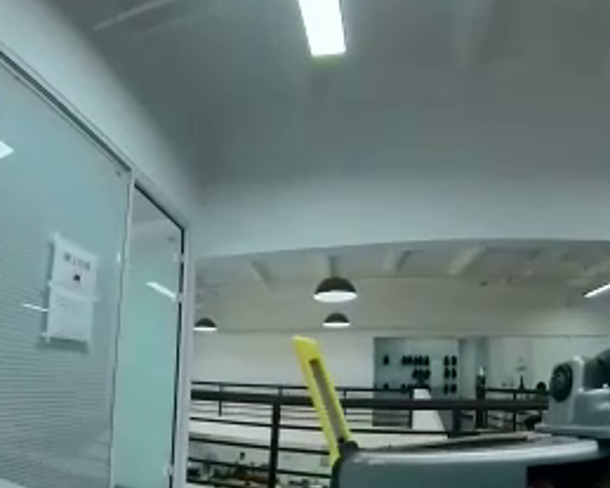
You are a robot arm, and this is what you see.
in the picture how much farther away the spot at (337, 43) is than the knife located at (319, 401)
The gap is 1.94 meters.
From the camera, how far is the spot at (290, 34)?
Roughly 2.63 meters.
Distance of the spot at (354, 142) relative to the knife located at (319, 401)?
About 3.33 meters, straight-line.
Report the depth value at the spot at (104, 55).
That's 1.98 meters.
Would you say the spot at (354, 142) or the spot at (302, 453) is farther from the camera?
It would be the spot at (354, 142).
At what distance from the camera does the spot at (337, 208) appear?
3.12 meters, roughly.
